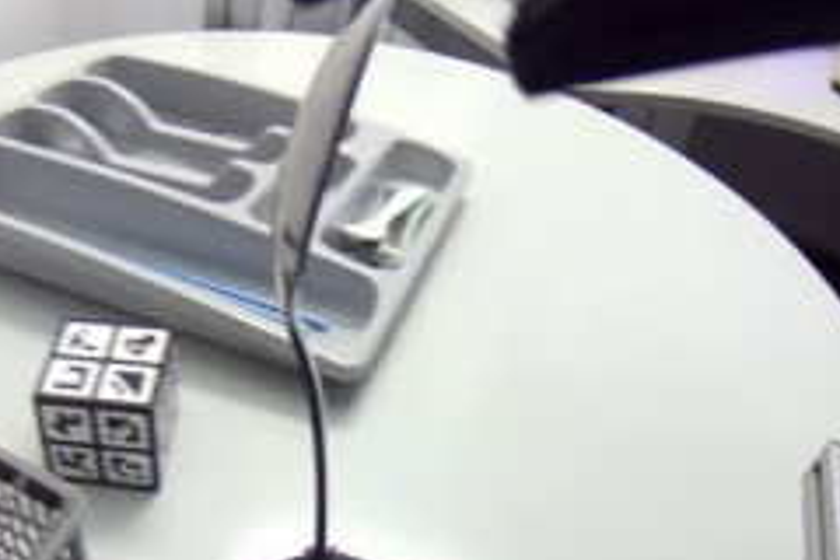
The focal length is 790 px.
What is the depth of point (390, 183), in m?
0.636
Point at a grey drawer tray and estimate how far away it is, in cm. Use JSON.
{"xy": [106, 187], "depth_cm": 52.3}
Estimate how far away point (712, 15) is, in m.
0.074
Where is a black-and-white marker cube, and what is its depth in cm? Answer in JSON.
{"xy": [106, 397], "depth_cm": 35.9}
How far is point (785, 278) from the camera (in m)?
0.618
